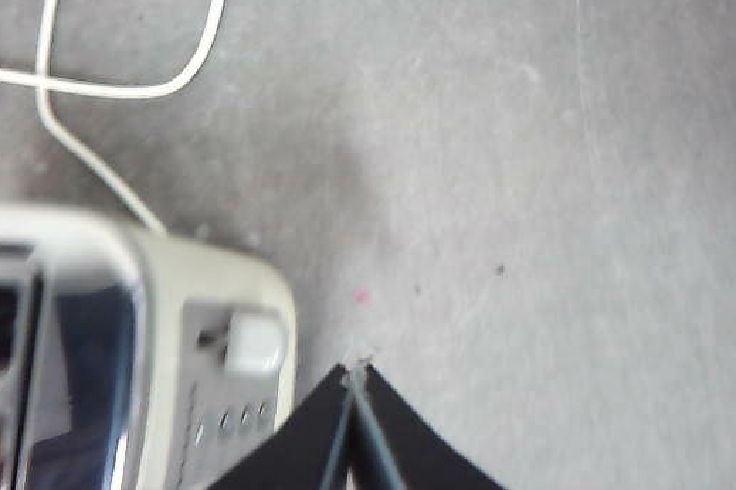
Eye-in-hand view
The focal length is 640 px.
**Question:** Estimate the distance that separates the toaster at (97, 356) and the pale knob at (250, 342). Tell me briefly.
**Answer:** Somewhere around 2.8 in.

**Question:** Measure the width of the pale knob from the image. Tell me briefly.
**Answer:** 1.1 in, roughly.

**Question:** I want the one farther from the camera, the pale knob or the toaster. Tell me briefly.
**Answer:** The pale knob is the farther one.

